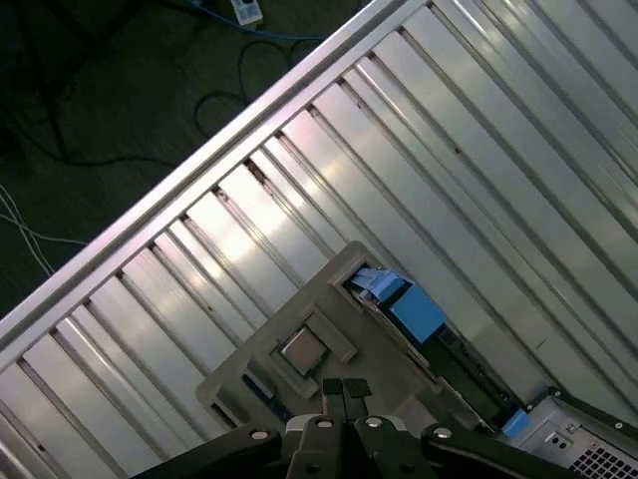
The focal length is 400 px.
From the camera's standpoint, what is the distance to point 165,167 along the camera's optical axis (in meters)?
1.208

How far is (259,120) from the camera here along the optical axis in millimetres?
385

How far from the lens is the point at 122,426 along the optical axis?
364 mm

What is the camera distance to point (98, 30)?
3.884 ft

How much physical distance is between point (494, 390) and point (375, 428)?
5.55 inches

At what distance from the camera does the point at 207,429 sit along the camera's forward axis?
366 mm

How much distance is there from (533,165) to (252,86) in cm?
102.0

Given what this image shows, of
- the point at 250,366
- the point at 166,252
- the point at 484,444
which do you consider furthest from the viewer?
the point at 166,252

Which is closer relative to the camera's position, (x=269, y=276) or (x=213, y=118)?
(x=269, y=276)

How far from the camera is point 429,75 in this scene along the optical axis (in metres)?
0.388

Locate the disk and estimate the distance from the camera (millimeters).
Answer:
(417,312), 217 millimeters

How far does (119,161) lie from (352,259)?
42.70 inches

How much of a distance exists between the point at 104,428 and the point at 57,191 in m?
1.076

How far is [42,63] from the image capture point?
46.08 inches

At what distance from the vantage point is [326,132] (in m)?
0.385

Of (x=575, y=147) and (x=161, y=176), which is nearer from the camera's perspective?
(x=575, y=147)

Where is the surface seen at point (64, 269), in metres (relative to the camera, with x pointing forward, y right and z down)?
(0.366, -0.236, 0.024)

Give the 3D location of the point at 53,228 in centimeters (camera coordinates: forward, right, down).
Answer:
(119.5, -80.4, -4.9)
